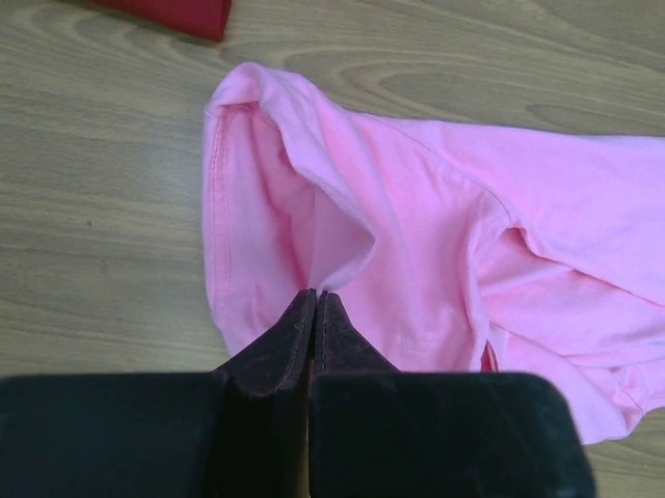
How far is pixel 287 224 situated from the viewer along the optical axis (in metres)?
0.227

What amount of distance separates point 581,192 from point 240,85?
21.1 cm

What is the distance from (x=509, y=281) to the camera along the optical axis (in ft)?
0.780

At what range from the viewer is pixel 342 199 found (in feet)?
0.662

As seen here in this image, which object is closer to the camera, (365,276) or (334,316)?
(334,316)

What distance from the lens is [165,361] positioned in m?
0.240

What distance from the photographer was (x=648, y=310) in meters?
0.248

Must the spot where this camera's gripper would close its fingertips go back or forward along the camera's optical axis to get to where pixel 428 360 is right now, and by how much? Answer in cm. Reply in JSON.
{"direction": "forward", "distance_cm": 6.9}

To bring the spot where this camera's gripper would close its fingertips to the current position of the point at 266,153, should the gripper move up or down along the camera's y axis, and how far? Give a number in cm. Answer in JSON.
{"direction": "up", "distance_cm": 7.1}

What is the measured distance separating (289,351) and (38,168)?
21.4cm

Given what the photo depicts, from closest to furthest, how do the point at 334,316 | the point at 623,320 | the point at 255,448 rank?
1. the point at 255,448
2. the point at 334,316
3. the point at 623,320

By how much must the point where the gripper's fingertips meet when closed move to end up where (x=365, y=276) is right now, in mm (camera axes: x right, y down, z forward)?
(22, -5, 67)

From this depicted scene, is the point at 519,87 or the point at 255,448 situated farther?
the point at 519,87

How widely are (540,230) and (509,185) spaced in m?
0.034

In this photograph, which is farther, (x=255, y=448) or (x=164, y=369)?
(x=164, y=369)

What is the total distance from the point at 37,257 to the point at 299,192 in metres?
0.152

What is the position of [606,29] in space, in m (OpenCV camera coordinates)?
(0.171, -0.142, 0.253)

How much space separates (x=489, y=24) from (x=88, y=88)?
0.772 feet

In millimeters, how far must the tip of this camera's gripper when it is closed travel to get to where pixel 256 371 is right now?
74

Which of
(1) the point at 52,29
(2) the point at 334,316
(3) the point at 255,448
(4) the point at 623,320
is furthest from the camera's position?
(4) the point at 623,320

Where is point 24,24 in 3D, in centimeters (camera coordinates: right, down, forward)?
(-16.5, -12.2, 21.4)

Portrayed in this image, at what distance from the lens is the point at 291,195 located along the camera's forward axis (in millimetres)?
221

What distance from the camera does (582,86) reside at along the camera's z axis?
255mm

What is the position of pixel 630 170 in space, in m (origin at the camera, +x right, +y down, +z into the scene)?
(0.186, -0.053, 0.253)

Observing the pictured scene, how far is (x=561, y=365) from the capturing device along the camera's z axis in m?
0.239

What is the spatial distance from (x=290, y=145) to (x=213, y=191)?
0.052m

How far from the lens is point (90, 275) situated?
230 mm
